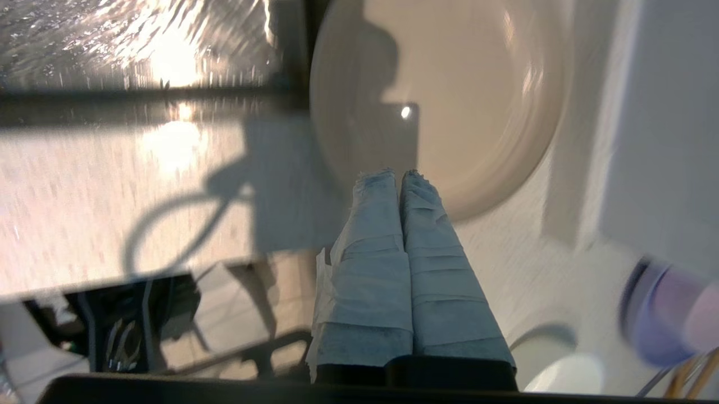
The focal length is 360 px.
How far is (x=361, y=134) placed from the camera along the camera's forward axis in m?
0.258

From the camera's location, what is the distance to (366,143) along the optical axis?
0.260 m

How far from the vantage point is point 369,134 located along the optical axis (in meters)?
0.260

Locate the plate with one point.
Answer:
(444, 100)
